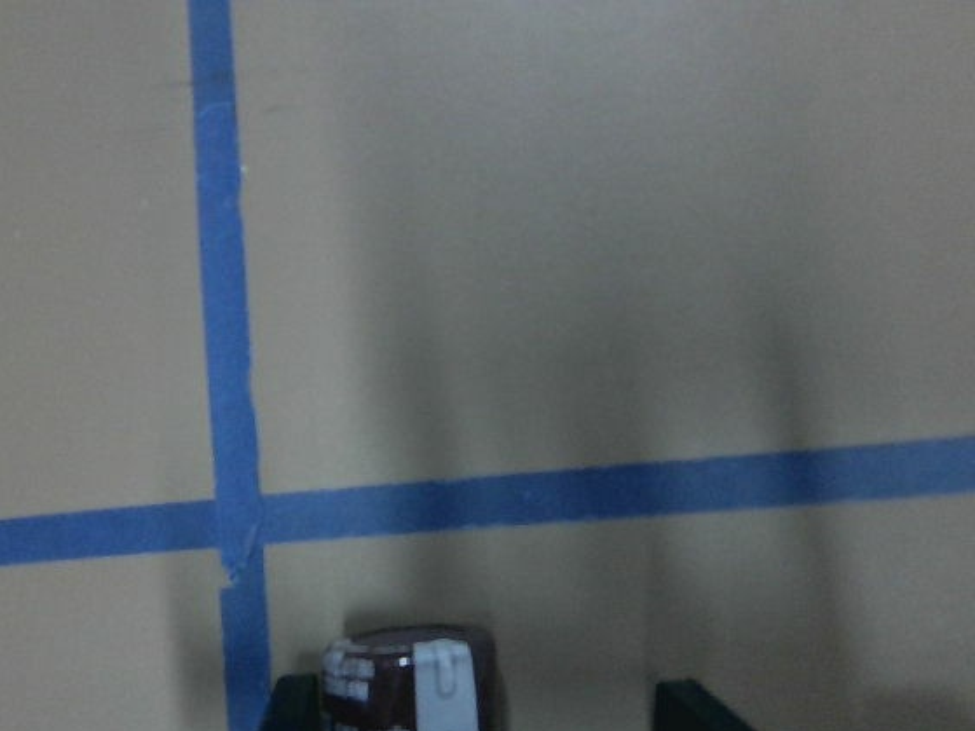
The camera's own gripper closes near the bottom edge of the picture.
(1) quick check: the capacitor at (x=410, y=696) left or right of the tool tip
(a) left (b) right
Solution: (a) left
